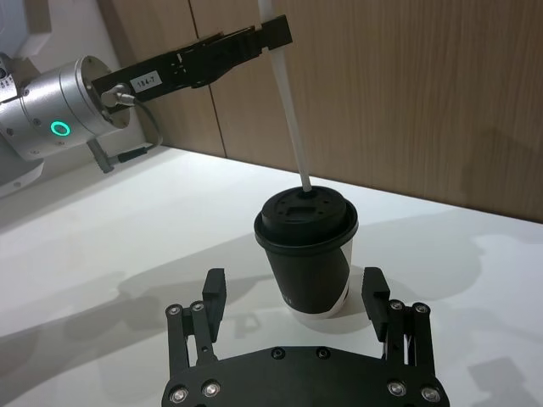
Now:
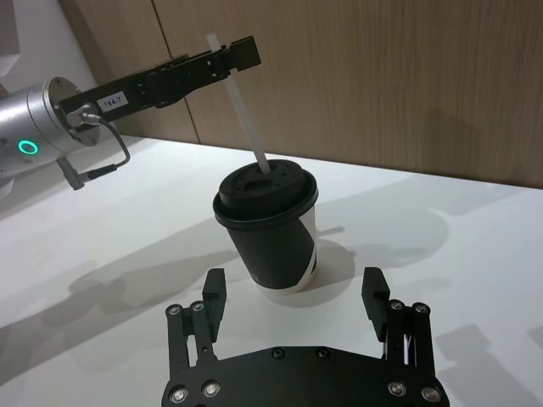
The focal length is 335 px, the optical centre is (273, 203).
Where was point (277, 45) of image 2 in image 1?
[313, 68]
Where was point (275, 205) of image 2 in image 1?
[316, 232]
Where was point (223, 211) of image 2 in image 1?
[263, 233]
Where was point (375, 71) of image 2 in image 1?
[412, 100]
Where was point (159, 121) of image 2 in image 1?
[187, 131]
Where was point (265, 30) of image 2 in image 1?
[303, 53]
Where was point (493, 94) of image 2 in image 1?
[535, 130]
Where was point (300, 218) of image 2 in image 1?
[341, 248]
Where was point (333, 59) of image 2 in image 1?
[369, 86]
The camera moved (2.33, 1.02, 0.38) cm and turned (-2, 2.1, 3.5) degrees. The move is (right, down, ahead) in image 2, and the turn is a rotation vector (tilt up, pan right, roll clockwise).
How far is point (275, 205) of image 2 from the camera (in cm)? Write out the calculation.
In image 1: (316, 232)
Lens distortion: small
Without the rotation = (316, 232) rotated by (2, -2.1, -3.5) degrees = (305, 218)
Parallax in x = 305 - 275 = 30 px
Pixels from centre = 305 - 273 = 32 px
Depth = (focal length * move right - pixels from centre * move ahead) / parallax = (335 * 2.33 - 32 * 0.38) / 30 = (780.55 - 12.16) / 30 = 768.39 / 30 = 25.6 cm
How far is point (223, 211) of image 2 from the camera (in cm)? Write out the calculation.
In image 1: (263, 233)
Lens distortion: small
Without the rotation = (263, 233) rotated by (2, -2.1, -3.5) degrees = (252, 222)
Parallax in x = 252 - 223 = 29 px
Pixels from centre = 252 - 273 = -21 px
Depth = (focal length * move right - pixels from centre * move ahead) / parallax = (335 * 2.33 - (-21) * 0.38) / 29 = (780.55 - (-7.98)) / 29 = 788.53 / 29 = 27.2 cm
